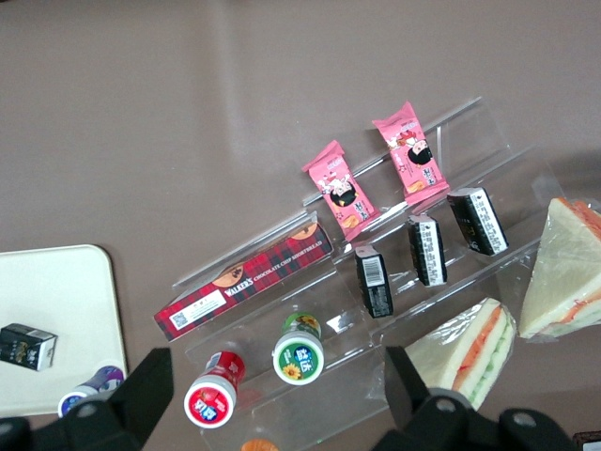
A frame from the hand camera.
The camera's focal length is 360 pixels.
Determine where the sandwich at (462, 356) lies with respect to the gripper's fingertips, reporting x, y, z in centimeters with camera axes x right, y down, z forward.
Answer:
(15.3, 6.5, 17.1)
